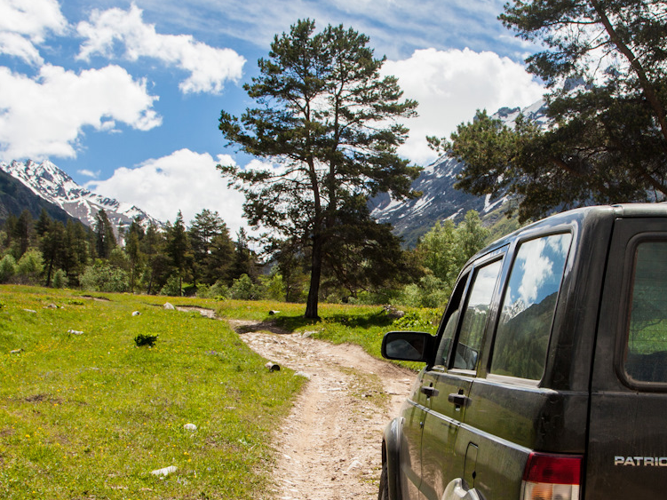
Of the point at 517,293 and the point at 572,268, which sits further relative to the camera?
the point at 517,293

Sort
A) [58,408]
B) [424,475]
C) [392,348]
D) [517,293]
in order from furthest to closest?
1. [58,408]
2. [392,348]
3. [424,475]
4. [517,293]

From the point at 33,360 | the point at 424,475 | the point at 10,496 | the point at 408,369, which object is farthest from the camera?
the point at 408,369

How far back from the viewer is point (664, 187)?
2152 centimetres

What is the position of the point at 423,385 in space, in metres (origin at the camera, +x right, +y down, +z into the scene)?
(0.63, 0.95, 5.21)

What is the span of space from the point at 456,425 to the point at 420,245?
203 feet

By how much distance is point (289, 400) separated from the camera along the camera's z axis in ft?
51.3

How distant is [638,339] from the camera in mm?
2892

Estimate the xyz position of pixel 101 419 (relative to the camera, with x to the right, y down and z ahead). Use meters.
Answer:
(-3.31, 2.49, 11.28)

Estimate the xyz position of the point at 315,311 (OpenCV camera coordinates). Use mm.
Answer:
(-667, 2864, 34755)

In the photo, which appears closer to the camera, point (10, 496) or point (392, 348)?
point (392, 348)

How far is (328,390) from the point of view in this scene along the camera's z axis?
17.8 m

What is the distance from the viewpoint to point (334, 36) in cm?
3604

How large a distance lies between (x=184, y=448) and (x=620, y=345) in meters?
8.17

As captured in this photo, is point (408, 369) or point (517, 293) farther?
point (408, 369)

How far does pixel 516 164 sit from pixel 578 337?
20352 mm

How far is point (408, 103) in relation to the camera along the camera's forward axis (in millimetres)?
36368

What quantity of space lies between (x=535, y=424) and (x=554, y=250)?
3.11 feet

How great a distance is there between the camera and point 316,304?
115 ft

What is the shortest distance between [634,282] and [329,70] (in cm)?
3434

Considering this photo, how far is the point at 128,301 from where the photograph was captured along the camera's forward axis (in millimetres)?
42712

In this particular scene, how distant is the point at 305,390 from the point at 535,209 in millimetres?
9758

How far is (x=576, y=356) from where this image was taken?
2.85m
